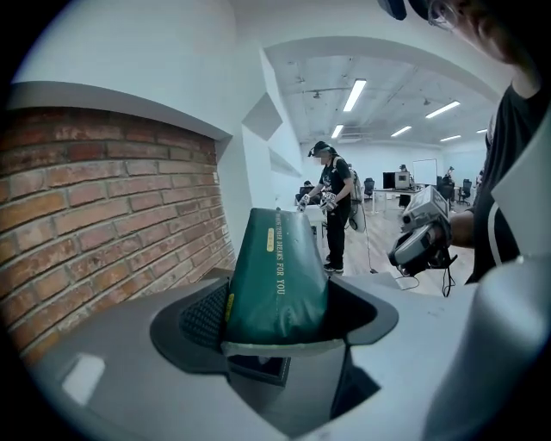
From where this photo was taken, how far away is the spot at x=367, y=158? It's roughly 401.6 cm from the lens.
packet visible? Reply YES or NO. YES
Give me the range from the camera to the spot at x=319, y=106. That's 263.8 cm.
